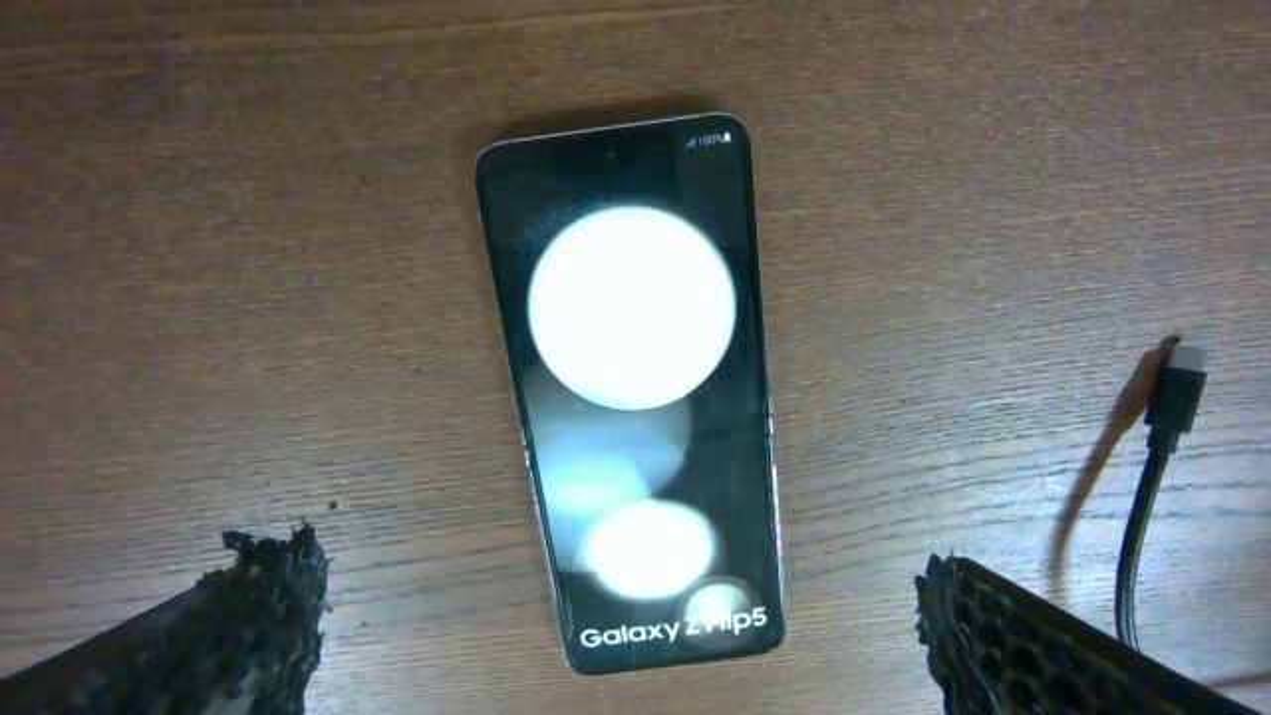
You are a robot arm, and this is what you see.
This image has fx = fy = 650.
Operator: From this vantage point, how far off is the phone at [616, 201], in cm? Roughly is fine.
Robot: about 17 centimetres
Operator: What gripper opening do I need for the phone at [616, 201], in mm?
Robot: about 73 millimetres
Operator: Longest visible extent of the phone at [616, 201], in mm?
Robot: about 167 millimetres
